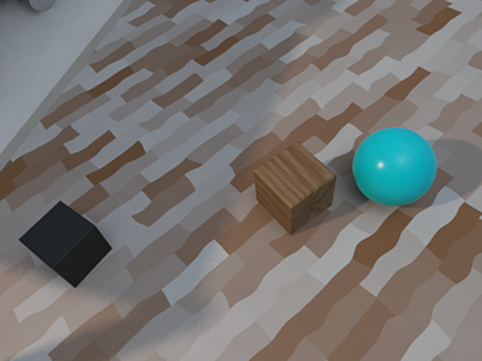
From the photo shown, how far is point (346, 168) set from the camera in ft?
0.922

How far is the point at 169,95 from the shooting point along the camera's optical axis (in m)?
0.336

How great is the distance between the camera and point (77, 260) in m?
0.239

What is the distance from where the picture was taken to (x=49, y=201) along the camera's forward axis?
0.942ft

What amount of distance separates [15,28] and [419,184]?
36.9cm

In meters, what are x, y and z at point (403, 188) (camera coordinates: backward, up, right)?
(-0.231, -0.004, 0.088)

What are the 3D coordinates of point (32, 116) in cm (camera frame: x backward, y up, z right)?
(-32.4, 4.8, -15.8)

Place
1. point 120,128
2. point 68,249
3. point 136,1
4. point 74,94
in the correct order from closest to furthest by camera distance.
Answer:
1. point 68,249
2. point 120,128
3. point 74,94
4. point 136,1

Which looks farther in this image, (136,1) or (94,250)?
(136,1)

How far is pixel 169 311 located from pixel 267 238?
2.77 inches

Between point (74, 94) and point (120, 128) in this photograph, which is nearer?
point (120, 128)

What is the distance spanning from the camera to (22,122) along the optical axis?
0.319 meters

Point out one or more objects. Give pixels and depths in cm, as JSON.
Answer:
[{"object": "block", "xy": [66, 243], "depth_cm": 23.2}]

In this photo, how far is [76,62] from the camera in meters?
0.358

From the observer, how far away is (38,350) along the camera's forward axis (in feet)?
0.756

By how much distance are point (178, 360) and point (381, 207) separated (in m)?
0.147

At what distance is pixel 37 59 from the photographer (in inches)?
14.24

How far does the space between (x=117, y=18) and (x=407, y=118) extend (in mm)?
274
